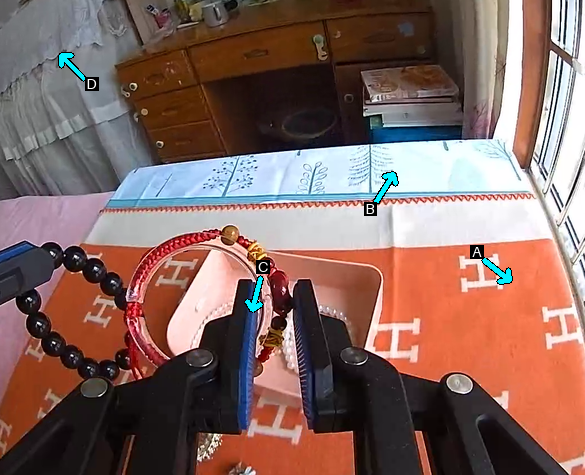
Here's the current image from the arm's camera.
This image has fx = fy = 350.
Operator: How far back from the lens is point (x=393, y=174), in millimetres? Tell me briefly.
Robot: About 447 millimetres from the camera.
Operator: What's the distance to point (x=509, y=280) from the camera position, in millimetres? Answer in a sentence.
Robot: It's roughly 302 millimetres from the lens.
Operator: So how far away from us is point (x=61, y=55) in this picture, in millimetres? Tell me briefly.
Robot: 1082 millimetres.
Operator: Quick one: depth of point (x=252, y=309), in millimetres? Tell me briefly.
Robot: About 107 millimetres from the camera.
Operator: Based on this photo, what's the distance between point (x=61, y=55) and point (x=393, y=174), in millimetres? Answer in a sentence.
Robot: I get 1470 millimetres.
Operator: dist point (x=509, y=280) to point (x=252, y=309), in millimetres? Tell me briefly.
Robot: 306 millimetres
